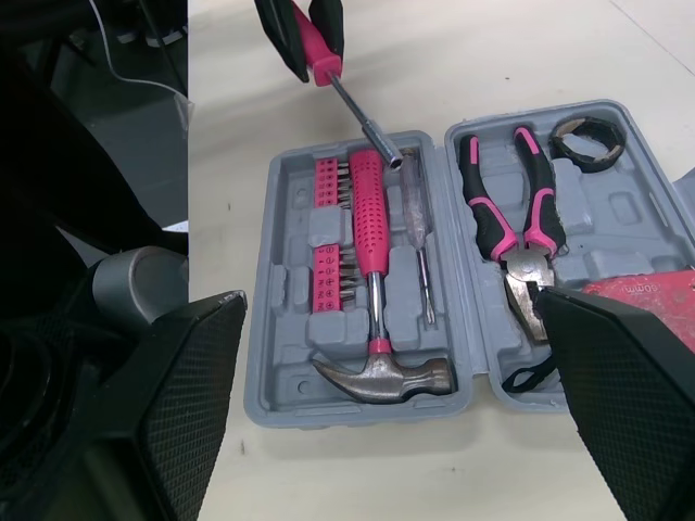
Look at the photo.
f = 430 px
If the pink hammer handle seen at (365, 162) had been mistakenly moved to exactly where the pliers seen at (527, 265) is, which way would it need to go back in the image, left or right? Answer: Left.
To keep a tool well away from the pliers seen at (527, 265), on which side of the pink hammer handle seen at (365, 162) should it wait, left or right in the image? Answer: Left.
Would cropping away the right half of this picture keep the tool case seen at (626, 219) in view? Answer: No.
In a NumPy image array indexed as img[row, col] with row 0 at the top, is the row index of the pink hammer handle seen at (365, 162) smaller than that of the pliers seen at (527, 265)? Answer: Yes.
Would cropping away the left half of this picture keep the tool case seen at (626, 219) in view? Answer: Yes.
